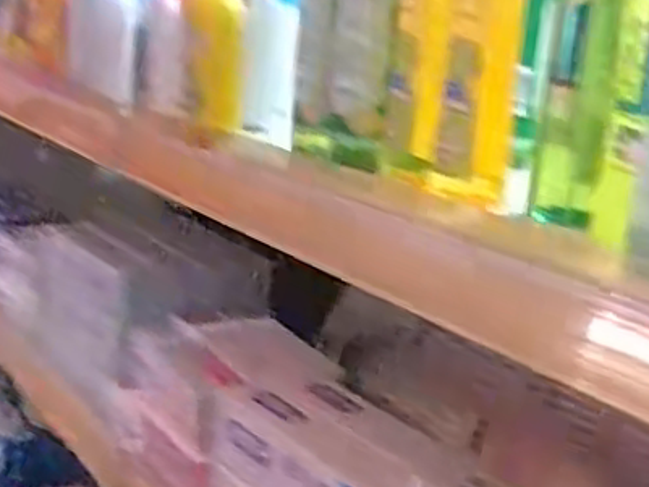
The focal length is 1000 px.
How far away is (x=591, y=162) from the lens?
488mm

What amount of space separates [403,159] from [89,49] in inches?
16.73

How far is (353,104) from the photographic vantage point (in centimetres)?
62.5

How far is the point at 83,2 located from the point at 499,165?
0.51m

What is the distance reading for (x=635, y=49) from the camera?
0.46m

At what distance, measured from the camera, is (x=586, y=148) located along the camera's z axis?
49.0 cm

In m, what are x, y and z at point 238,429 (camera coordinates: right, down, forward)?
(-0.065, 0.142, 0.763)

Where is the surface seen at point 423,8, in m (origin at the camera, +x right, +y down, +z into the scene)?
(0.057, -0.134, 0.579)

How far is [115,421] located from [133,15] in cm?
35.9

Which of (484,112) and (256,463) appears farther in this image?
(256,463)

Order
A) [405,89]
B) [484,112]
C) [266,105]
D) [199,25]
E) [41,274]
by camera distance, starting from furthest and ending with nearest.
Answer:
[41,274], [266,105], [199,25], [405,89], [484,112]

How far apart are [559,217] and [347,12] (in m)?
0.20

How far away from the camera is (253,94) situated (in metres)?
0.79

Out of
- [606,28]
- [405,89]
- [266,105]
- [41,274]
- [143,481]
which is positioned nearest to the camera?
[606,28]

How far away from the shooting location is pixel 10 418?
1.46 m

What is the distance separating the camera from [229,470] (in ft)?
2.48

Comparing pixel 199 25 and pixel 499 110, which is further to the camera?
pixel 199 25

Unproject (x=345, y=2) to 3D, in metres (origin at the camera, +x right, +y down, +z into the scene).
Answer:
(0.013, -0.146, 0.619)

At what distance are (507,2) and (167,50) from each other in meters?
0.37

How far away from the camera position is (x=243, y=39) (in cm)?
72.8

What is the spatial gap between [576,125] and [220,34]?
307 mm

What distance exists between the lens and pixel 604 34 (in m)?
0.48

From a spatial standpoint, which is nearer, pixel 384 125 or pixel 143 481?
pixel 384 125
